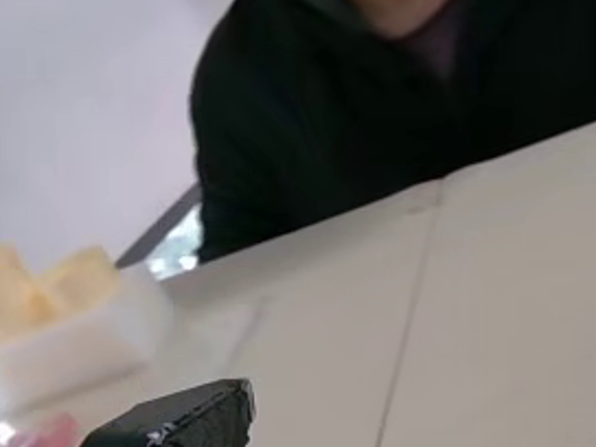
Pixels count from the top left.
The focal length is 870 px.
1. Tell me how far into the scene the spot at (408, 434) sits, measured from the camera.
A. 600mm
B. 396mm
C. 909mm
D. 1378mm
B
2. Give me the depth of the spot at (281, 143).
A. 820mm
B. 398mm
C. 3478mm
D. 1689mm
A
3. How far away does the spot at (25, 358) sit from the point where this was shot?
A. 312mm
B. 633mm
B
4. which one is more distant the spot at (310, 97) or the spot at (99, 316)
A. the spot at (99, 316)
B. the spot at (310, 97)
B
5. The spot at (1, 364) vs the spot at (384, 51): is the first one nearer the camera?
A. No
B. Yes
B
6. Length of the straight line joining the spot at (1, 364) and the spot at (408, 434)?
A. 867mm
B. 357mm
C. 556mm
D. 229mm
B
